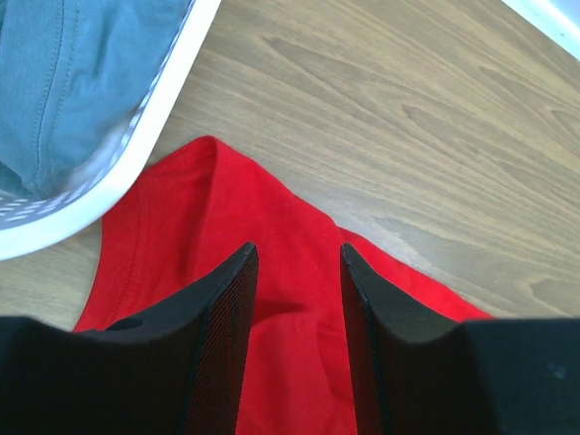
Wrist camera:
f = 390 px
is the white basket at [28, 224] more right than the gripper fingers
No.
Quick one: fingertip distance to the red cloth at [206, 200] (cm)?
The gap is 12.2 cm.
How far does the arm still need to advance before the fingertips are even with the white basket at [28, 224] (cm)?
Estimated 0.9 cm.
